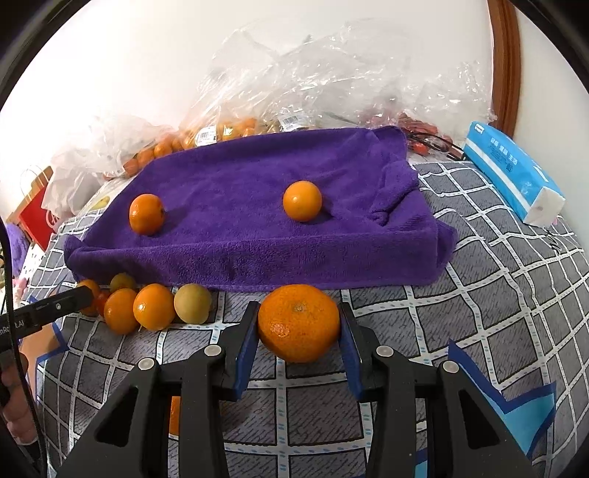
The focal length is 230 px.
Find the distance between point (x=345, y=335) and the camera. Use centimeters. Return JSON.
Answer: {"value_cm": 9.0}
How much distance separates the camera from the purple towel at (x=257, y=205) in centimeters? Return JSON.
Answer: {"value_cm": 21.1}
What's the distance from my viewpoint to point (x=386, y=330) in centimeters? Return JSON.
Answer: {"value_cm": 11.9}
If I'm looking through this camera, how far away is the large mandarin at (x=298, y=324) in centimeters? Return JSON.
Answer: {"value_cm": 9.3}
